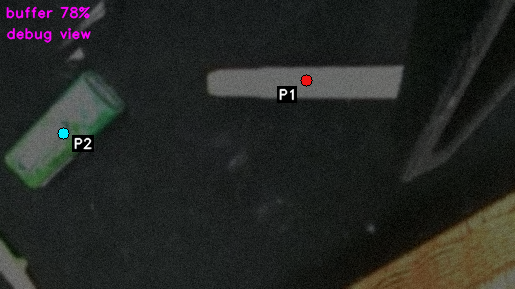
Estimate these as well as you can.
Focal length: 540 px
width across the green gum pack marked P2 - 3.0 cm
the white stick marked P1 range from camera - 28.6 cm
